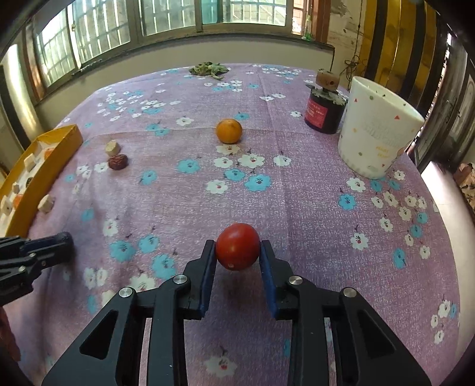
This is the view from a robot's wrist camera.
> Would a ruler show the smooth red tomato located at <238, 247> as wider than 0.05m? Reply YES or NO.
NO.
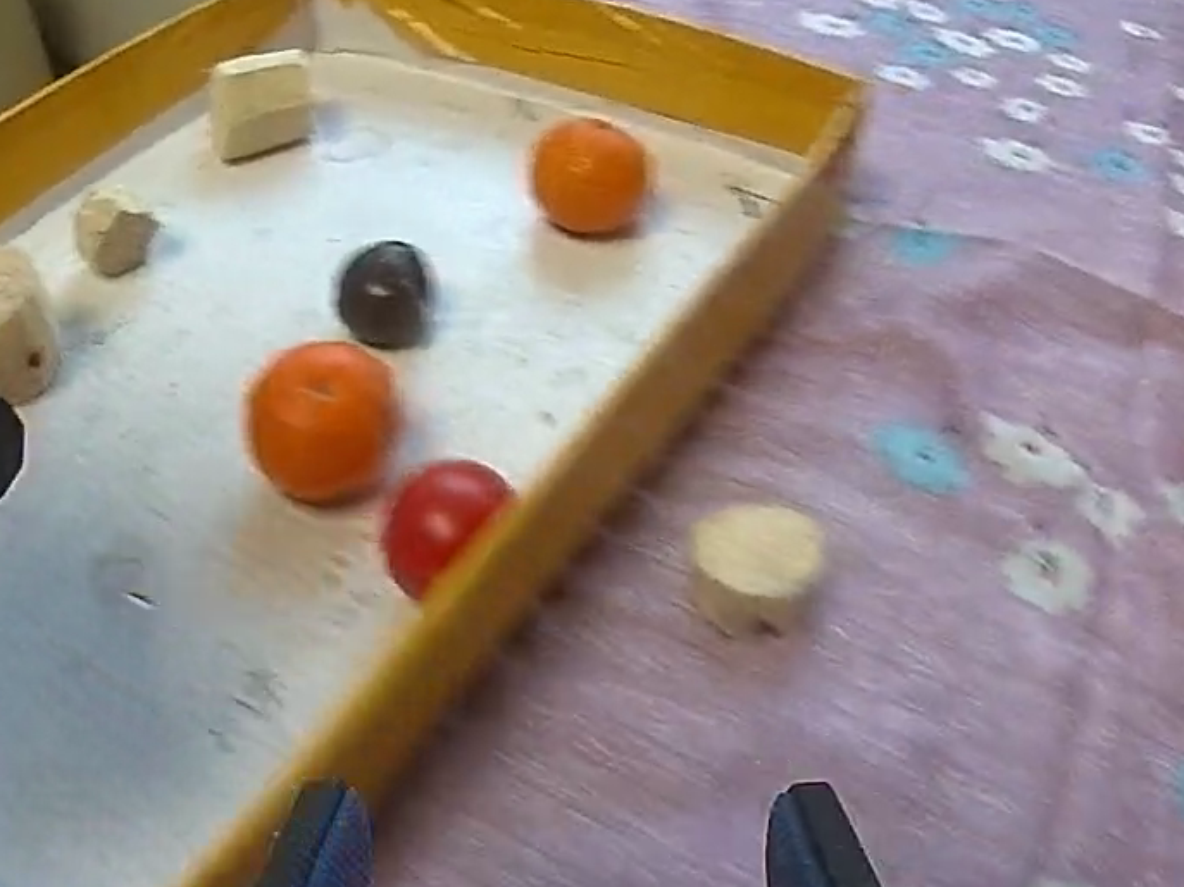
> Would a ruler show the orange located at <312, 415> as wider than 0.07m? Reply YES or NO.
NO.
